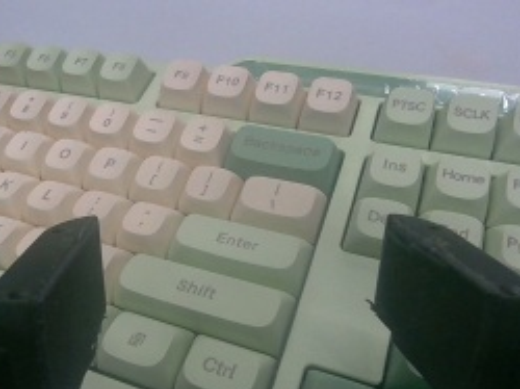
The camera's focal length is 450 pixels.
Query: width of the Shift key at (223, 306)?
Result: 0.017 m
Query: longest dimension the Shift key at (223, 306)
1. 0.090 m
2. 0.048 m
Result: 2
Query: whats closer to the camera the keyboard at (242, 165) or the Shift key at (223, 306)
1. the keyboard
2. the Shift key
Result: 2
